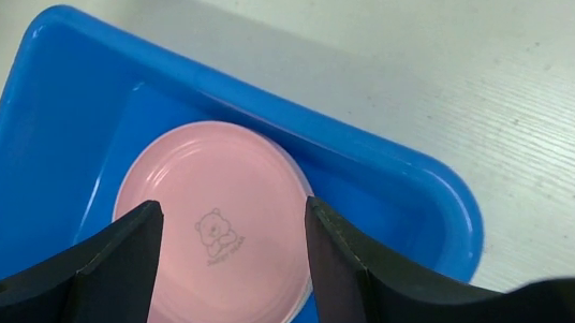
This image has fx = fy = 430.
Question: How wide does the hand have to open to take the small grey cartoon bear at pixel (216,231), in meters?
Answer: 0.033 meters

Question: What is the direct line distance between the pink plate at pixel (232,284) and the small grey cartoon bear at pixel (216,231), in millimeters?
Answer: 49 millimeters

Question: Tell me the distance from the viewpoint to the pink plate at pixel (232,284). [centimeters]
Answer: 37.4 centimeters

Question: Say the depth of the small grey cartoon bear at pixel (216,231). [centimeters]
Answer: 38.6 centimeters

